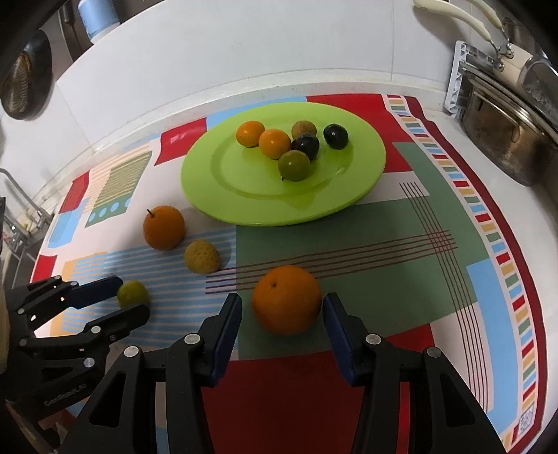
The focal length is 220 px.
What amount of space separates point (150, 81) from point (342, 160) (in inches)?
12.61

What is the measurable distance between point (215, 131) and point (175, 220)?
152mm

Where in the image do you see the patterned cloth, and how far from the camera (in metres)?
(384,244), 0.153 metres

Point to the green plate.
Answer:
(223, 189)

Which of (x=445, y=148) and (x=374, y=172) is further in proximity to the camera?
(x=445, y=148)

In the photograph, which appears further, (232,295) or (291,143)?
(291,143)

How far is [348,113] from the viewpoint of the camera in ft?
0.751

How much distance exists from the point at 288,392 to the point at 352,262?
0.100 meters

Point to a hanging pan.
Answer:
(24, 84)

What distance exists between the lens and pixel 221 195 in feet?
0.604

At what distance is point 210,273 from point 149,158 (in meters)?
0.258

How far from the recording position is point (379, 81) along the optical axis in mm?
252

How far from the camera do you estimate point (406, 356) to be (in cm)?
6.8

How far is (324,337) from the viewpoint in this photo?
124 millimetres

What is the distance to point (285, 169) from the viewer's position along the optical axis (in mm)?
180

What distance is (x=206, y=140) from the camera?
23.8 cm

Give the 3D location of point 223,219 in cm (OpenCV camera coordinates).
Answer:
(-4.5, -1.6, 16.0)

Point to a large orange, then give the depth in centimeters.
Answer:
(286, 299), 10.7 centimeters

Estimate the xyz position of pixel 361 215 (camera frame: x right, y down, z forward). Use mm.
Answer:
(66, -21, 170)

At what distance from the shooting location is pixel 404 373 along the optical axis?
62 millimetres
